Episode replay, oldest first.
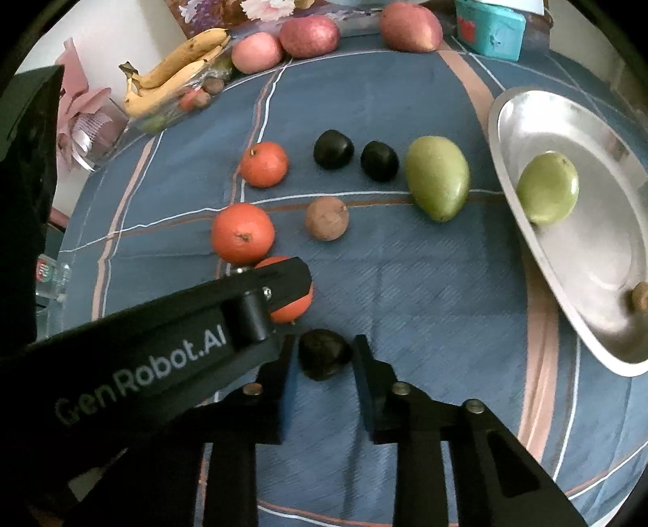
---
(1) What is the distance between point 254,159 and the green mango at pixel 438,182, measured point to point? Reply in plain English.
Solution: Straight-line distance, point 254,159 to the green mango at pixel 438,182: 4.6 in.
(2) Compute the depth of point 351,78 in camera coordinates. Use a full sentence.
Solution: The scene depth at point 351,78 is 7.3 in.
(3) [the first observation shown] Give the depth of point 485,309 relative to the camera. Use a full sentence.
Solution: The camera is separated from point 485,309 by 4.4 in.
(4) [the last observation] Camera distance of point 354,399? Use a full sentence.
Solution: The range from the camera to point 354,399 is 4.7 in.
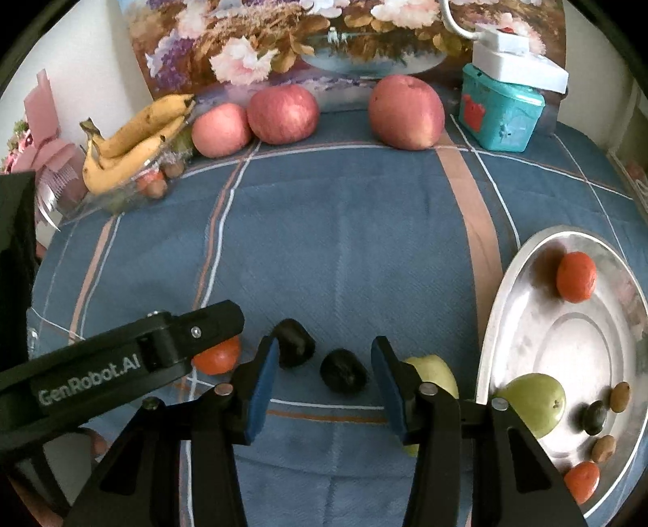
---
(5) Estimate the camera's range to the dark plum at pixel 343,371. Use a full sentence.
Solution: From the lens, the dark plum at pixel 343,371 is about 4.7 in away.
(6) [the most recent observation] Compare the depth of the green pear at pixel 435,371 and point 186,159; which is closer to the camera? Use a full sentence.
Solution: The nearer to the camera, of the green pear at pixel 435,371 and point 186,159, is the green pear at pixel 435,371.
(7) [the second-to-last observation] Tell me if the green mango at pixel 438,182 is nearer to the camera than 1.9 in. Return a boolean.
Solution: false
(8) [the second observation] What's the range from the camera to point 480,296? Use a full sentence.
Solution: Measured from the camera, point 480,296 is 5.4 in away.
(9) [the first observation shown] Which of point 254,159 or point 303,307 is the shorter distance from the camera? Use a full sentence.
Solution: From the camera's viewpoint, the closer of point 254,159 and point 303,307 is point 303,307.
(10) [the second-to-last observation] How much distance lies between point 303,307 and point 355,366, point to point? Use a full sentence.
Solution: The direct distance between point 303,307 and point 355,366 works out to 1.6 in.
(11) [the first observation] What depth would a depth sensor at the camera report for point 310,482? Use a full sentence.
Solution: Point 310,482 appears at a camera distance of 4.3 in.
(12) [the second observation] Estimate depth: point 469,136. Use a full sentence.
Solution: Along the camera's viewing axis, point 469,136 is 8.2 in out.
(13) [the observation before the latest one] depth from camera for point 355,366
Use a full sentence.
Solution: The z-distance from the camera to point 355,366 is 4.2 in.
